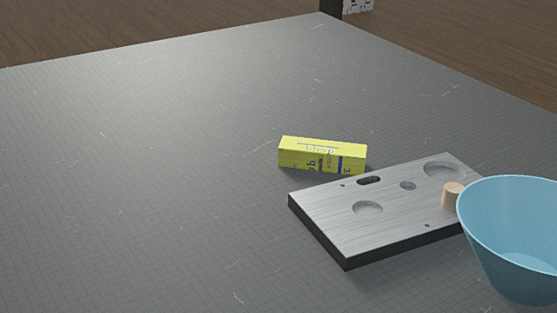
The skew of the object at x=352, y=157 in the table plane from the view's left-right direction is 11 deg.
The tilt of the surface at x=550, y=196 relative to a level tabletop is 61 deg.
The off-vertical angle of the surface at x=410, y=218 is 90 deg.
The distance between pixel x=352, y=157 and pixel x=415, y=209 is 9cm.
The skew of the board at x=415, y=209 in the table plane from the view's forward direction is 63 deg.
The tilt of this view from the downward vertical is 59 deg.
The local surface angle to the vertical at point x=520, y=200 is 30 deg.
